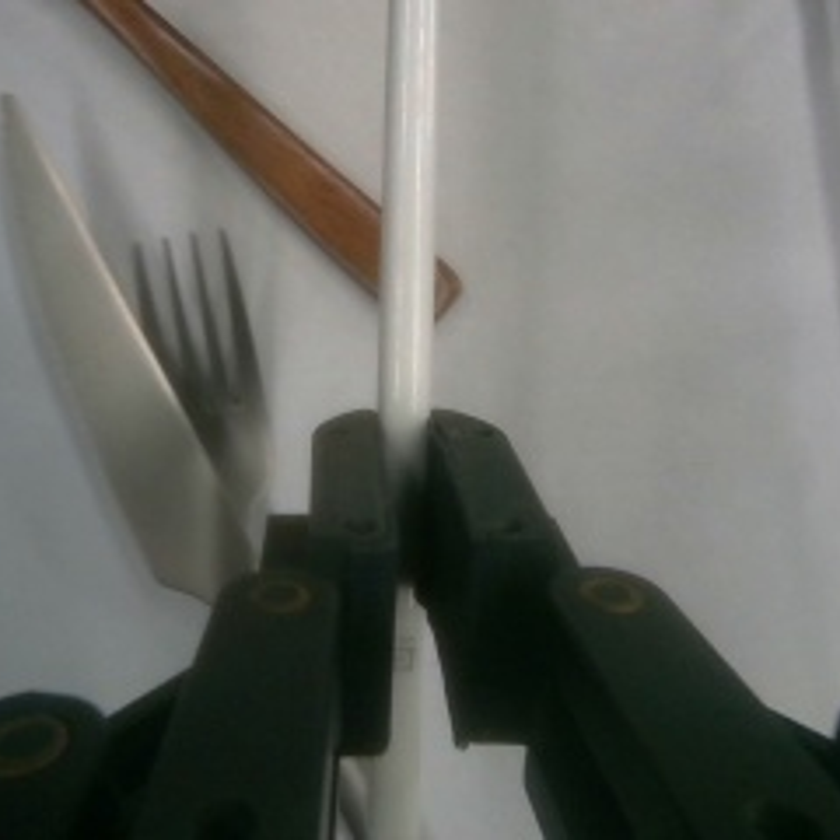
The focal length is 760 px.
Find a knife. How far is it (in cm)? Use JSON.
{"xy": [120, 397], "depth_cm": 15.0}
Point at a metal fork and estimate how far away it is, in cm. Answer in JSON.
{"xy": [208, 358], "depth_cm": 16.6}
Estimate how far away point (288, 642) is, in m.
0.063
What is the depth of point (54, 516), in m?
0.164
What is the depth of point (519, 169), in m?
0.174
